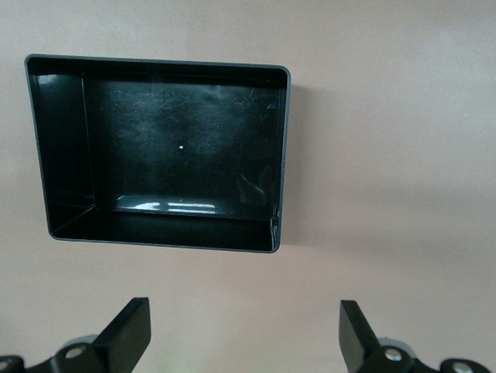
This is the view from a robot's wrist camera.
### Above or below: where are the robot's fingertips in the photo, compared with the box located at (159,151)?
below

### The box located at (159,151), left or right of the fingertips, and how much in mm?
161 to the left

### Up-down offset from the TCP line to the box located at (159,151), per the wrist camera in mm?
80 up

